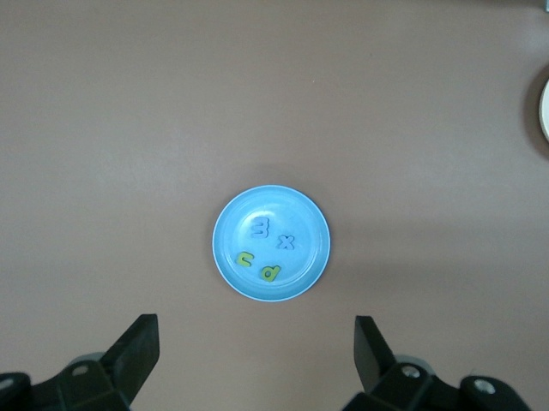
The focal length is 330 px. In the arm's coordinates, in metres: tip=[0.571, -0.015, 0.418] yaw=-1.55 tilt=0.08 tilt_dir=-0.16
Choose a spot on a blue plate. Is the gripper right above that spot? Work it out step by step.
Blue plate: pixel (271, 235)
Going straight down, the gripper lands at: (268, 242)
Offset right in the image ≈ 0.006 m
Offset up in the image ≈ 0.014 m
Image right, in the arm's axes = (cos(yaw), sin(yaw)) = (cos(-1.55), sin(-1.55)) = (0.021, -1.000)
Image up, in the arm's axes = (-sin(yaw), cos(yaw)) = (1.000, 0.021)
Move = offset right × image right + offset up × image up = 0.006 × (0.021, -1.000) + 0.014 × (1.000, 0.021) = (0.014, -0.006) m
Goal = tip + move = (0.571, -0.015) + (0.014, -0.006) = (0.585, -0.021) m
Length of the move = √(0.014² + (-0.006)²) = 0.015 m
Lined up (within 0.02 m)? 0.015 < 0.02, so yes
